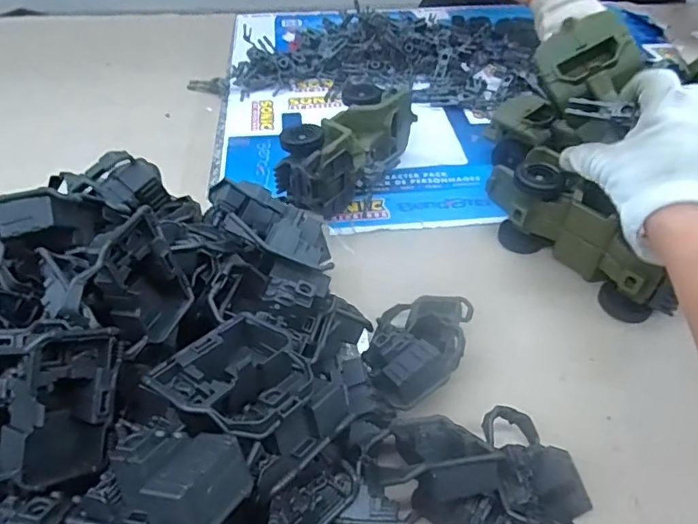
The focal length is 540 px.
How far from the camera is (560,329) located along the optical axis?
1.525 feet

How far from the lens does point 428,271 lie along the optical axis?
0.512 m

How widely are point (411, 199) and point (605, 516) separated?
1.142 feet

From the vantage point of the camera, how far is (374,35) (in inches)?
31.46

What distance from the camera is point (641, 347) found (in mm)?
438

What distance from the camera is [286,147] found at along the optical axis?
1.741 feet

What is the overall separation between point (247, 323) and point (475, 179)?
386 millimetres

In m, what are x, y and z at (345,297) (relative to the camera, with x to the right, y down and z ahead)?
(-0.003, 0.031, 0.483)

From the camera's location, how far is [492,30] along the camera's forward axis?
35.75 inches

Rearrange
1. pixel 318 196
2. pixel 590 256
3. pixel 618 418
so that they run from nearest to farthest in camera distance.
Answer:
pixel 618 418
pixel 590 256
pixel 318 196

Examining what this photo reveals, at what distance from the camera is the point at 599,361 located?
43.8 centimetres

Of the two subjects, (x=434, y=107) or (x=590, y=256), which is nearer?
(x=590, y=256)

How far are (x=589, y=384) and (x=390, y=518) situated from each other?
0.732 feet

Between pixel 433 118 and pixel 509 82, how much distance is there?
131 millimetres

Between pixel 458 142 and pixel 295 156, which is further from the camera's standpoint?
pixel 458 142

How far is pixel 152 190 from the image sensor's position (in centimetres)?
42.6

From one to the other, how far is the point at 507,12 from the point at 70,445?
975 millimetres

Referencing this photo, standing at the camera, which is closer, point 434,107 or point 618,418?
point 618,418

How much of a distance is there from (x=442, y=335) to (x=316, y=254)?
0.124m

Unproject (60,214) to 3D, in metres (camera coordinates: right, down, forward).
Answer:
(-0.168, -0.028, 0.313)

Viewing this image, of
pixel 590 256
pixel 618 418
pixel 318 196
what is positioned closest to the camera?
pixel 618 418

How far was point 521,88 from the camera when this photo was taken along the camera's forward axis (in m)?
0.731

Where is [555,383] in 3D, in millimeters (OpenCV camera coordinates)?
(166, 97, 431)
